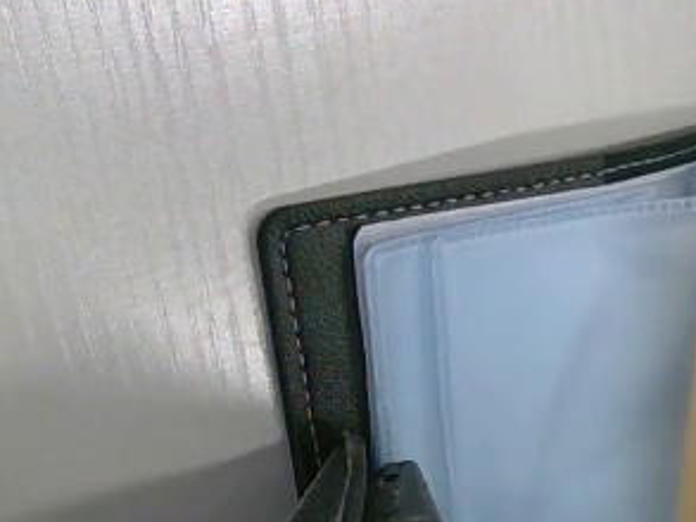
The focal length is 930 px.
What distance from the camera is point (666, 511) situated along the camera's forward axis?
0.18 metres

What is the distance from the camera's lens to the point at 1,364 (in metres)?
0.12

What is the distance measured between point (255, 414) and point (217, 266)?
23mm

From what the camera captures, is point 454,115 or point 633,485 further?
point 633,485

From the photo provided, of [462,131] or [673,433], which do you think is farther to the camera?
[673,433]

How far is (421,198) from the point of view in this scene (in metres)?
0.15

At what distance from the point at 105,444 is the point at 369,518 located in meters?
0.04

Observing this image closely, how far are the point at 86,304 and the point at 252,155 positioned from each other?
0.03 m

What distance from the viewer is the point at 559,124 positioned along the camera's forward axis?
0.16m

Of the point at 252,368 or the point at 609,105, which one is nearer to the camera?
the point at 252,368

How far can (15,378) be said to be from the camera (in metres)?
0.12

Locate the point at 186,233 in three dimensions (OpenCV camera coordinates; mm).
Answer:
(-22, -4, 133)

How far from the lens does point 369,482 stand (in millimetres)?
131

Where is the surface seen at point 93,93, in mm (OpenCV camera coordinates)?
(-32, -21, 125)

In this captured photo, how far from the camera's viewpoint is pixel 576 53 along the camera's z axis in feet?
0.53

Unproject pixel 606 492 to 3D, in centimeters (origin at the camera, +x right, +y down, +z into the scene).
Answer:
(4.9, 4.4, 16.9)

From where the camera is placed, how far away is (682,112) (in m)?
0.17

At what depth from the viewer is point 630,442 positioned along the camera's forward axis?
6.67 inches

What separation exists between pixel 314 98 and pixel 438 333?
0.134 feet

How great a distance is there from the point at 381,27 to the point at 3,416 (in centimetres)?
7.7
